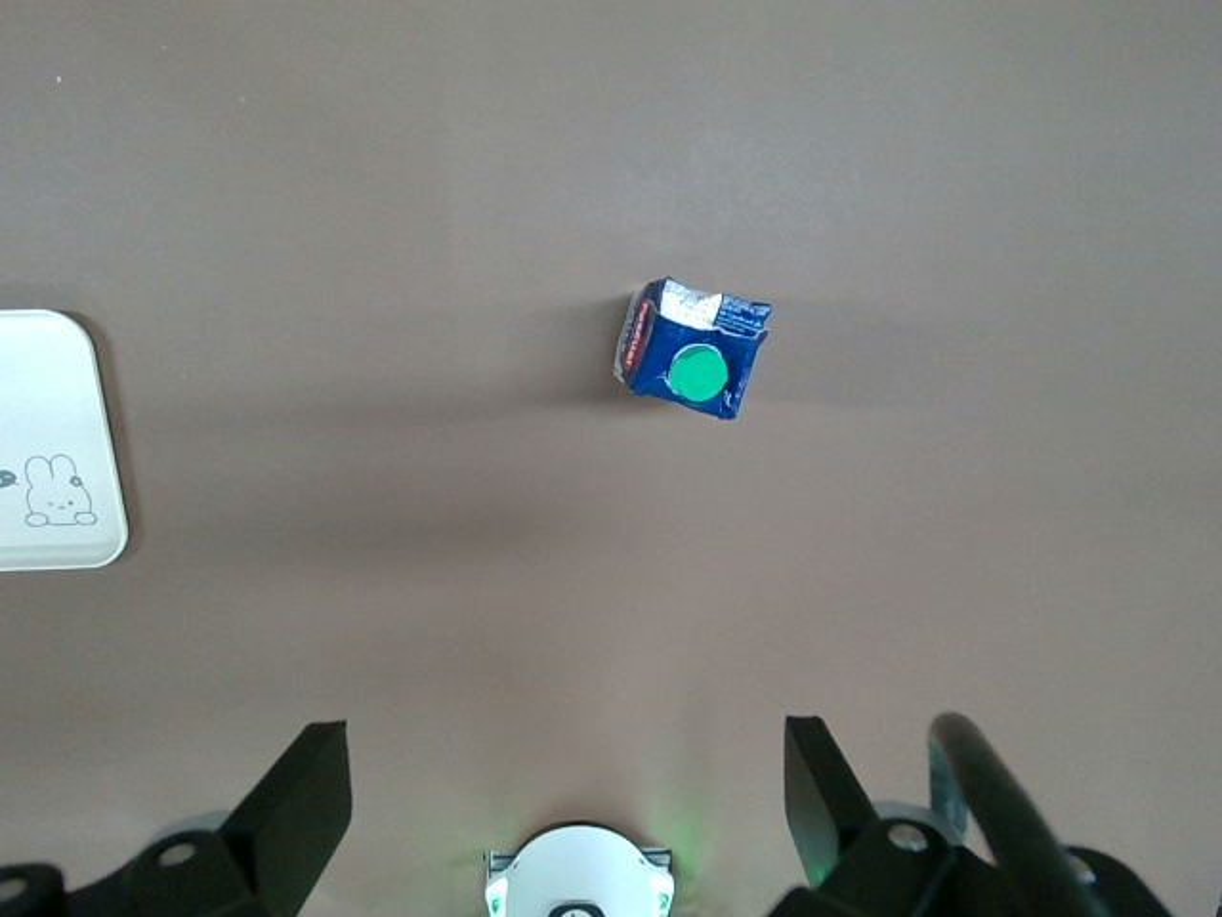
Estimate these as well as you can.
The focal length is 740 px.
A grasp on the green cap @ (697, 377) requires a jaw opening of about 3.4 cm.
